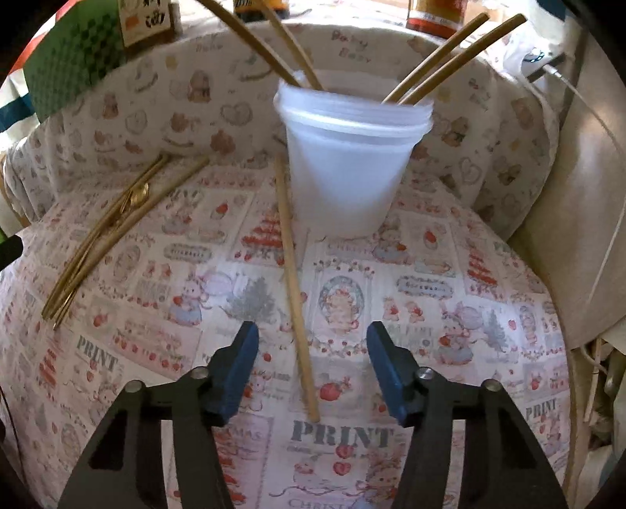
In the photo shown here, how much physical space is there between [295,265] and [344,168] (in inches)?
2.83

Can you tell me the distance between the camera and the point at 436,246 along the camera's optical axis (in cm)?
17.6

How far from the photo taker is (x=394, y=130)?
0.321 ft

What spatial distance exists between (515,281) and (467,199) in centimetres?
10.8

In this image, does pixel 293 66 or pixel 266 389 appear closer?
pixel 266 389

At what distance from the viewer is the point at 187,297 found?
144 millimetres

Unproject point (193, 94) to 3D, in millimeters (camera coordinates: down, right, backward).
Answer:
(-172, -120, -175)

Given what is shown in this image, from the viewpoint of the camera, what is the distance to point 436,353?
127 mm

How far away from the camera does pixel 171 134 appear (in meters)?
0.212

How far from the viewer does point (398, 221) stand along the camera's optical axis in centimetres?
19.0

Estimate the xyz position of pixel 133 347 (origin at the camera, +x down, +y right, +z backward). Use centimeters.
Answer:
(5.5, -12.0, -12.0)

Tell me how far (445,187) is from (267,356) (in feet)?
0.798

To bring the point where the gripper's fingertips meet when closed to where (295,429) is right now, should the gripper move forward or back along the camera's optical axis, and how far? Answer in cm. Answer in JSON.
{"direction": "back", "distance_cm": 2.6}

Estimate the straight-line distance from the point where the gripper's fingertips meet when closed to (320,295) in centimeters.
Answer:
2.6

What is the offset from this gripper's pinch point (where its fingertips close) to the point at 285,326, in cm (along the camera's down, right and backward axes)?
(0.0, -1.7, -0.7)

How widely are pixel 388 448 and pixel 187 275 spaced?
167mm

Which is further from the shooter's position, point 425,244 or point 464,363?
point 425,244

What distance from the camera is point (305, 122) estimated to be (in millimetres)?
104

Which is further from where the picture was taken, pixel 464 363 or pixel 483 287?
pixel 483 287

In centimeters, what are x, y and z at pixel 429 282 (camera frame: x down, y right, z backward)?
(1.3, 8.3, -15.7)

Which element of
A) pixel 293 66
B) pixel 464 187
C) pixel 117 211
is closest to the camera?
pixel 293 66

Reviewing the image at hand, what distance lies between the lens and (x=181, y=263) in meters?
0.159

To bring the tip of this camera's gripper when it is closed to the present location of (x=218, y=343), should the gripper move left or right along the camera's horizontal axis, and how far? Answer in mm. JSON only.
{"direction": "left", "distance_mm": 57}

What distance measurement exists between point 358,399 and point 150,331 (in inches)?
5.33

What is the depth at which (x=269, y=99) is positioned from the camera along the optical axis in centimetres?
18.6

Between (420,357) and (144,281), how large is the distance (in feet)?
0.645

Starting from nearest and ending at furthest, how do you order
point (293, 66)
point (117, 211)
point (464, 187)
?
point (293, 66) → point (117, 211) → point (464, 187)
